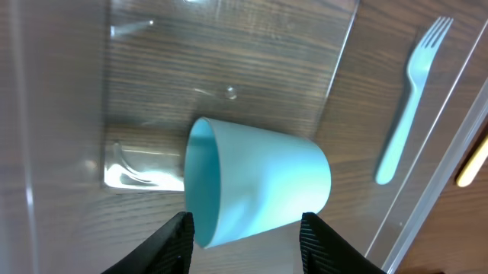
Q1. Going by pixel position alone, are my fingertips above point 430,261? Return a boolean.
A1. true

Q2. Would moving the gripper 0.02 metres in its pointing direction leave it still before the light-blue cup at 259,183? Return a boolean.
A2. true

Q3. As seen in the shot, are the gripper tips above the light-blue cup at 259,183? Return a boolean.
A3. false

